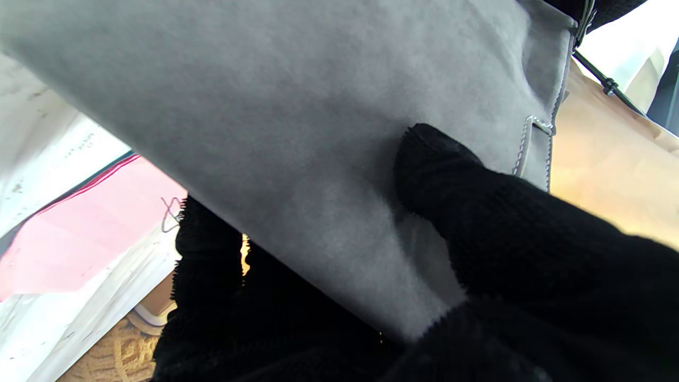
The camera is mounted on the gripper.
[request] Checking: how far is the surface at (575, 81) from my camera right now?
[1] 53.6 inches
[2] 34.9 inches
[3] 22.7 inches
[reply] [2]
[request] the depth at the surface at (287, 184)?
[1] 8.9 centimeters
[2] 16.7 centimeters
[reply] [1]
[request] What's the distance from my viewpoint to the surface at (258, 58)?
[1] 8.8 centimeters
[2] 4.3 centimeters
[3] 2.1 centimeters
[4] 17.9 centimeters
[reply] [1]
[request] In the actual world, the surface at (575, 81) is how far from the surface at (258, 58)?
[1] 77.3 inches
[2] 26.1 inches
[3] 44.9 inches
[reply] [3]
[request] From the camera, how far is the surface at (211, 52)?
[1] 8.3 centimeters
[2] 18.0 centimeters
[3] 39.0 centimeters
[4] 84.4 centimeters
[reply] [1]
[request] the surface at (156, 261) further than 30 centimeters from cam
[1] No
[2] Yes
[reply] [2]
